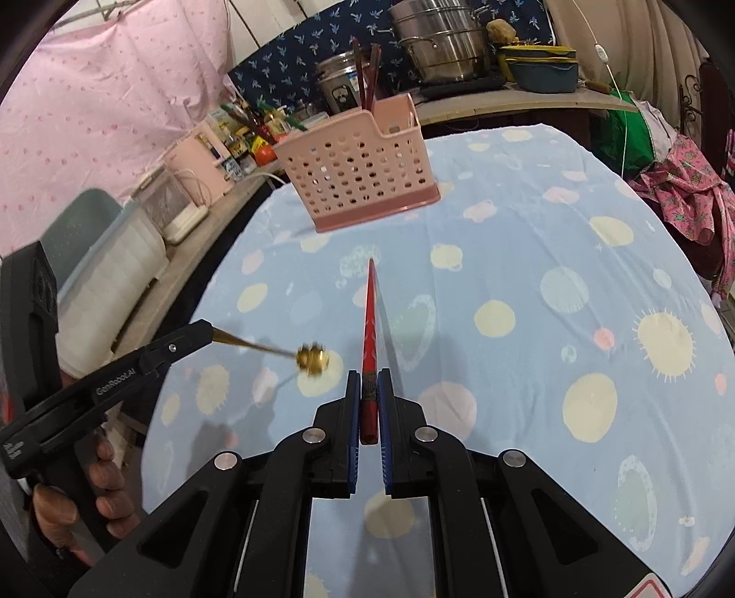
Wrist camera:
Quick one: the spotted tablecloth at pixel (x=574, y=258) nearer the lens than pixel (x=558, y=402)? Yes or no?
No
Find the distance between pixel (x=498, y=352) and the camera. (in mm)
~196 mm
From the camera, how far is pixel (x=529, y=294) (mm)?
~213 mm
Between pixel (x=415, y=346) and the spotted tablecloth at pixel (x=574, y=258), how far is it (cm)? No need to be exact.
~17 cm
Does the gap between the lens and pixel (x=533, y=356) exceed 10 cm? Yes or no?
Yes
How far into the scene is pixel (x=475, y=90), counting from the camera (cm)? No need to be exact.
~63 cm
